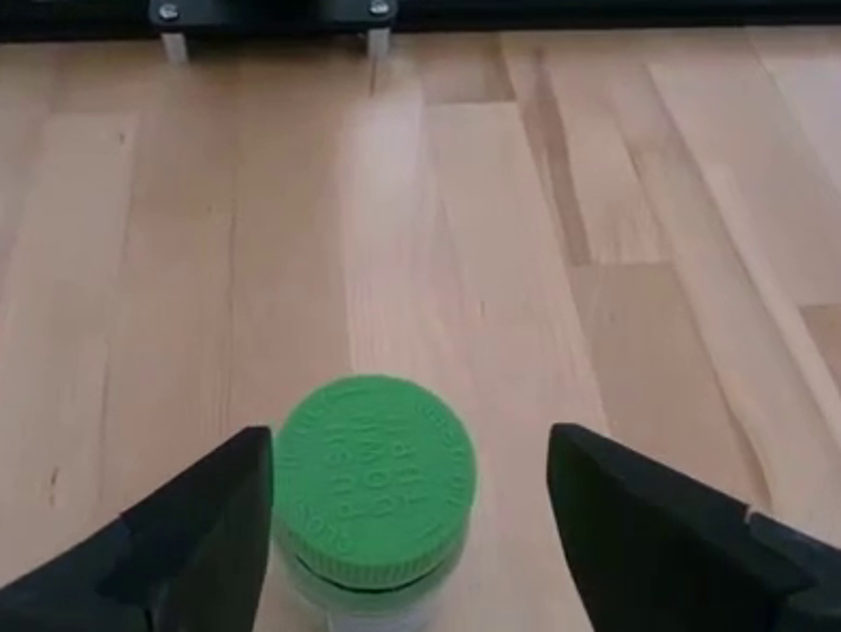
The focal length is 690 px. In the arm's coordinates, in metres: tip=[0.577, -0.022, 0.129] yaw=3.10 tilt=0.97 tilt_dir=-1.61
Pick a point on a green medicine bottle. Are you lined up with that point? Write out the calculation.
Green medicine bottle: at (372, 440)
Spot straight below the gripper: (412, 547)
Error right in the image ≈ -0.009 m
Error up in the image ≈ 0.023 m
Image right, in the arm's axes = (cos(yaw), sin(yaw)) = (cos(3.10), sin(3.10)) = (-0.999, 0.042)
Image up, in the arm's axes = (-sin(yaw), cos(yaw)) = (-0.042, -0.999)
Move = error right × image right + error up × image up = -0.009 × (-0.999, 0.042) + 0.023 × (-0.042, -0.999) = (0.008, -0.023) m
New position = tip + move = (0.577, -0.022) + (0.008, -0.023) = (0.585, -0.045) m
Distance to move = √(0.008² + (-0.023)²) = 0.024 m
Lined up (within 0.02 m)? 0.024 ≥ 0.02, so no
